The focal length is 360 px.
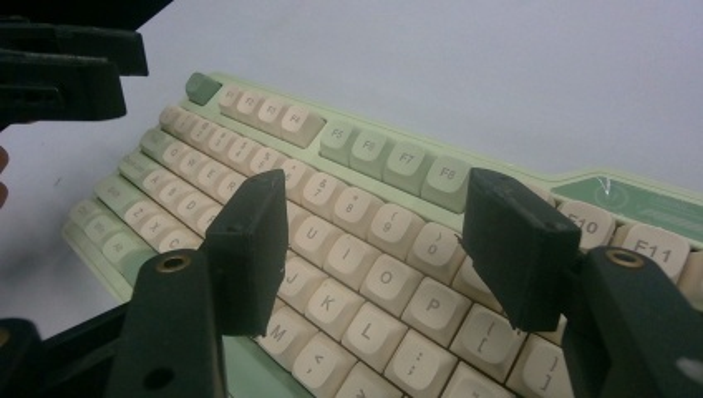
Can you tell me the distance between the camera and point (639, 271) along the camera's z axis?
0.208ft

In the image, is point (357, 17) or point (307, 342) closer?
point (307, 342)

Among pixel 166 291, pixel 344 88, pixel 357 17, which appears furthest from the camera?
pixel 357 17

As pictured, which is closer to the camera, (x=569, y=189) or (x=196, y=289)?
(x=196, y=289)

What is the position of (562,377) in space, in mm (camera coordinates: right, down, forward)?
(58, 48, 97)

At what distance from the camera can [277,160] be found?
0.171 m

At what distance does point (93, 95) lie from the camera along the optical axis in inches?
5.62

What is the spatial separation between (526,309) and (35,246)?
29.9 centimetres

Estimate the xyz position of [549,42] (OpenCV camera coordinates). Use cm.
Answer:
(11.8, -9.3, 21.1)

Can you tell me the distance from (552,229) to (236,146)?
15.8cm

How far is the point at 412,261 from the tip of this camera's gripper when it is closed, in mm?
26

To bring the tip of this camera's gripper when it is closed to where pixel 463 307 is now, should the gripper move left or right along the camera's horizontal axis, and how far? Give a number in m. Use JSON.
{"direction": "right", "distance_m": 0.027}

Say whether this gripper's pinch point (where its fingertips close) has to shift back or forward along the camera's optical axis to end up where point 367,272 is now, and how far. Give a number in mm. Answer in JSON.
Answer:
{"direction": "forward", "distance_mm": 20}

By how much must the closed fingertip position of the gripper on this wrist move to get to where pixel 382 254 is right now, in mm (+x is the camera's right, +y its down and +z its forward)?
(3, 12, 22)

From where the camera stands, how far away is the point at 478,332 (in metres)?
0.110

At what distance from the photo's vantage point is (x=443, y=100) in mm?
210

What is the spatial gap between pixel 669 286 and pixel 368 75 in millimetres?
212

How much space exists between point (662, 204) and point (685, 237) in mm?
12

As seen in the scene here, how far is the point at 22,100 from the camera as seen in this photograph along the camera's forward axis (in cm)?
13.6

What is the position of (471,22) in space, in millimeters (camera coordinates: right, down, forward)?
(82, -120, 242)

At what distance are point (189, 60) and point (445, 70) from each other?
9.37 inches

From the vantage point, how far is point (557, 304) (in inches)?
2.85

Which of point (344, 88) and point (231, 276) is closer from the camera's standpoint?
point (231, 276)

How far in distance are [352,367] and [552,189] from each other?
0.093 meters

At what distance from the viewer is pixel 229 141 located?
19.1 centimetres

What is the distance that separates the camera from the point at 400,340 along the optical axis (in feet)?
0.386

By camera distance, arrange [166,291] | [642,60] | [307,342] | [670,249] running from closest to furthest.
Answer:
[166,291] < [670,249] < [307,342] < [642,60]
